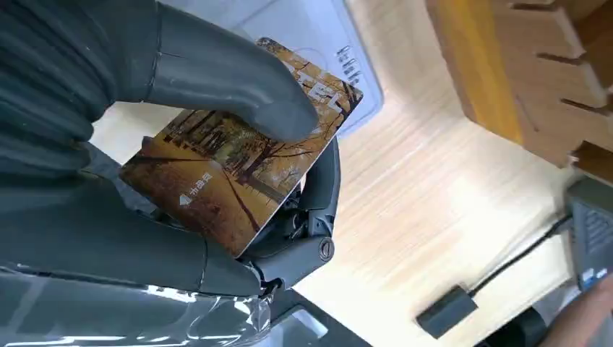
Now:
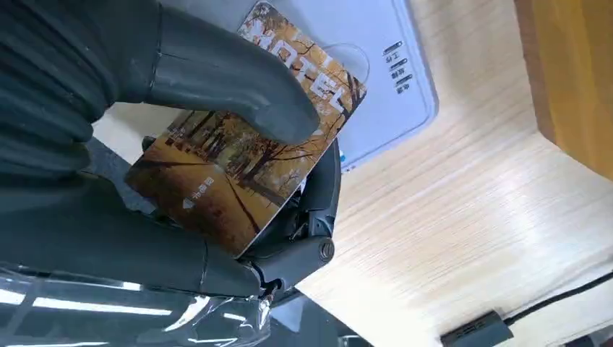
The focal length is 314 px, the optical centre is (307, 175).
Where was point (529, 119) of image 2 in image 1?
[456, 107]
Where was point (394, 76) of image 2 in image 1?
[346, 72]
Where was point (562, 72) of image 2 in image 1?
[470, 64]
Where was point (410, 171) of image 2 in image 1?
[369, 158]
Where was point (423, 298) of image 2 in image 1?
[396, 279]
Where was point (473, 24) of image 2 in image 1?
[402, 33]
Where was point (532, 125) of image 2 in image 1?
[459, 111]
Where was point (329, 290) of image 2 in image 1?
[311, 279]
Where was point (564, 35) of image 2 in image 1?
[465, 35]
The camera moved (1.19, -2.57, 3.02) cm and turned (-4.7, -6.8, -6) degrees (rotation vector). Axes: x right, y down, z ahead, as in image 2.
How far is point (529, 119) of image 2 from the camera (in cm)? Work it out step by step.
In image 1: (456, 107)
Lens distortion: small
Without the rotation = (456, 107) rotated by (4.7, 6.8, 6) degrees = (517, 93)
Parallax in y = 93 − 119 = -26 px
Pixels from centre = 93 − 175 = -82 px
Depth = (focal length × move down − pixels from centre × move ahead) / parallax = (314 × (-2.57) − (-82) × 3.02) / (-26) = (-806.98 − (-247.64)) / (-26) = -559.34 / (-26) = 21.5 cm
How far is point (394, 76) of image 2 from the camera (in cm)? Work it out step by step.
In image 1: (346, 72)
Lens distortion: small
Without the rotation = (346, 72) rotated by (4.7, 6.8, 6) degrees = (399, 47)
Parallax in y = 47 − 76 = -29 px
Pixels from centre = 47 − 175 = -128 px
Depth = (focal length × move down − pixels from centre × move ahead) / parallax = (314 × (-2.57) − (-128) × 3.02) / (-29) = (-806.98 − (-386.56)) / (-29) = -420.42 / (-29) = 14.5 cm
